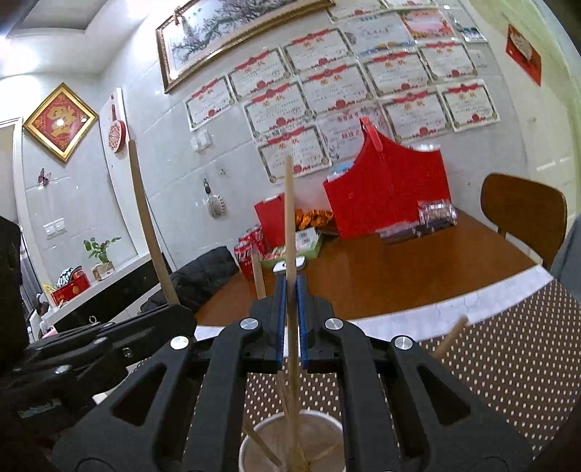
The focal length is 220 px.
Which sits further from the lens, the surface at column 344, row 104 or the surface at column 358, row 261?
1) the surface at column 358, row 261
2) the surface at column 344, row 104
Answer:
2
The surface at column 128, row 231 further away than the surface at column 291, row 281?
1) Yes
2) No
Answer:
1
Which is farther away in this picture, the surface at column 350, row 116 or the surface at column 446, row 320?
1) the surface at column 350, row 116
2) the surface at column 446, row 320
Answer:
1
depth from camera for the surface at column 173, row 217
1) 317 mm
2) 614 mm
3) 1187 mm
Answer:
3
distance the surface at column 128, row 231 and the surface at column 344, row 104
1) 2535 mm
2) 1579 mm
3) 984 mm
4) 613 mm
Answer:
2
